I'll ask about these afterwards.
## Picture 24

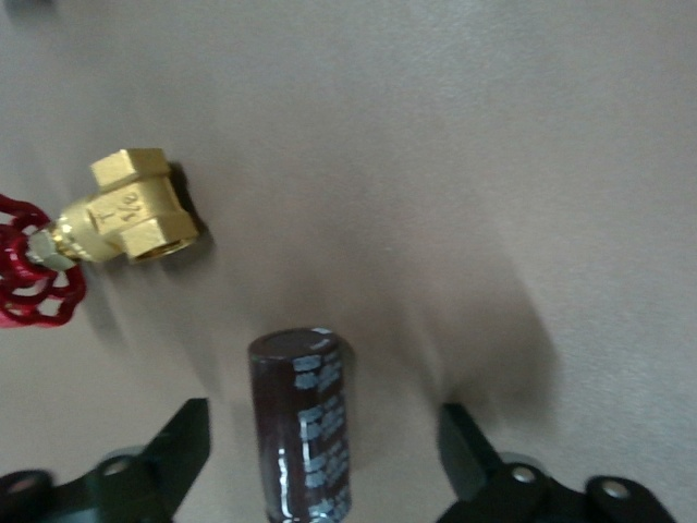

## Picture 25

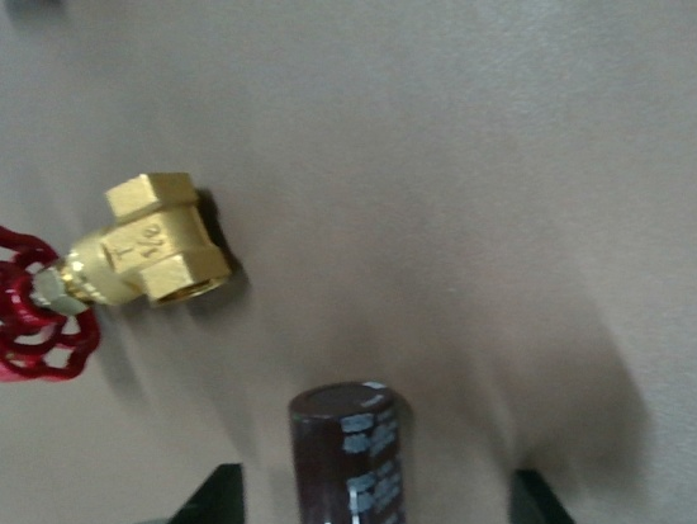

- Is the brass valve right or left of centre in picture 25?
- Left
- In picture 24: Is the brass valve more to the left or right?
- Left
